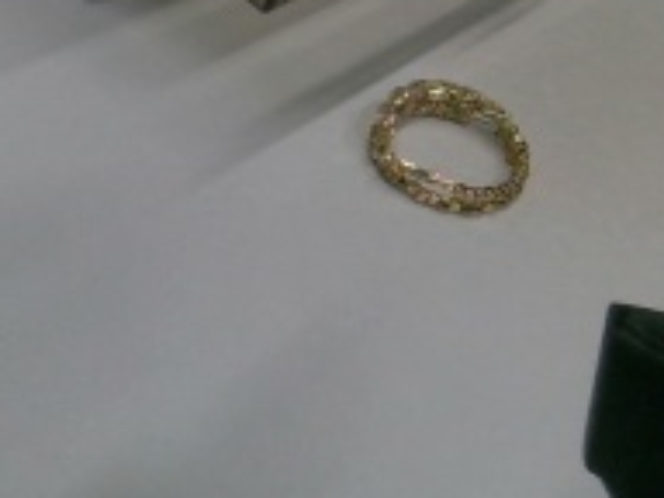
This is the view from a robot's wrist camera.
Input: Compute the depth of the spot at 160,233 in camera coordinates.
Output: 0.180 meters
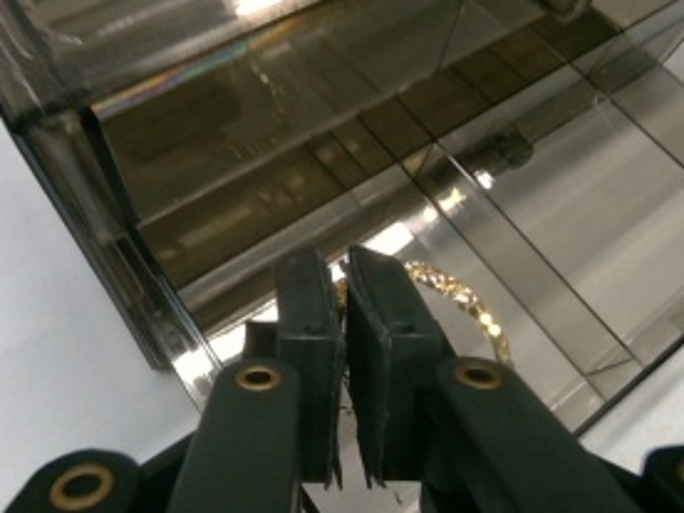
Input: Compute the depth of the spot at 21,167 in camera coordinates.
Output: 0.176 meters
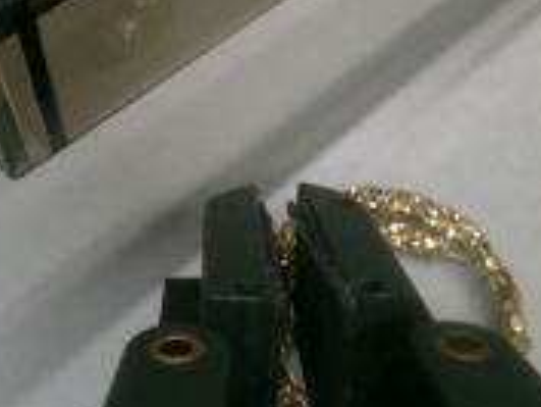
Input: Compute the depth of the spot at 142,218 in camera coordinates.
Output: 0.118 meters
